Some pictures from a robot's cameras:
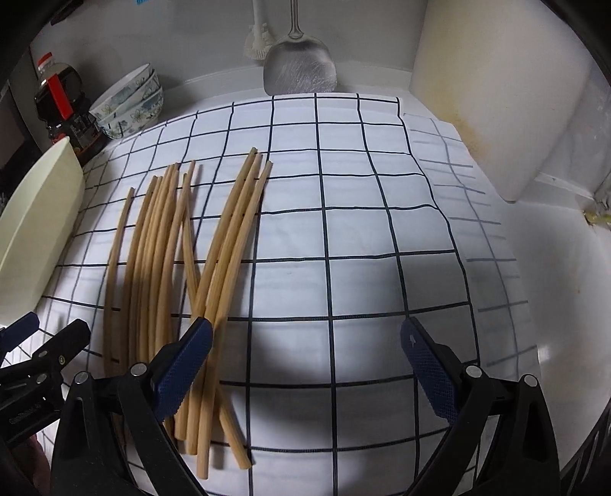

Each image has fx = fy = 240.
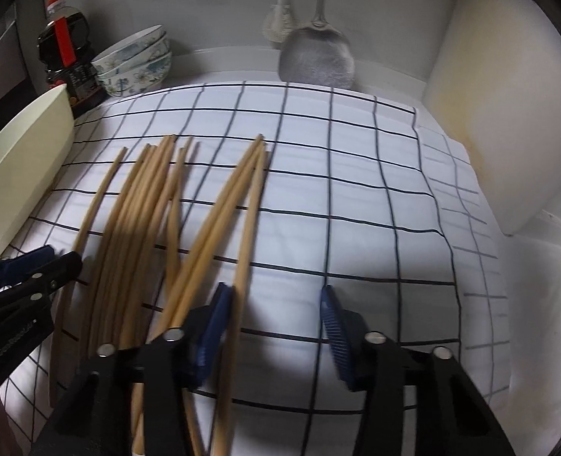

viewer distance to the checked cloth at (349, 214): 6 inches
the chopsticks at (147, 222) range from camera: 6 inches
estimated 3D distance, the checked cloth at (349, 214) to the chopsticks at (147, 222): 5 inches
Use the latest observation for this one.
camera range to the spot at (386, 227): 6 inches
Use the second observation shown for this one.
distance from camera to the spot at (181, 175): 7 inches
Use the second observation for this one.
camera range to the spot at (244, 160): 7 inches
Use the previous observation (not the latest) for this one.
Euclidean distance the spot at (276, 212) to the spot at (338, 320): 3 inches
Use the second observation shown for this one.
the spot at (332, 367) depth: 4 inches
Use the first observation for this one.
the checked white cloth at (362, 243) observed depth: 6 inches
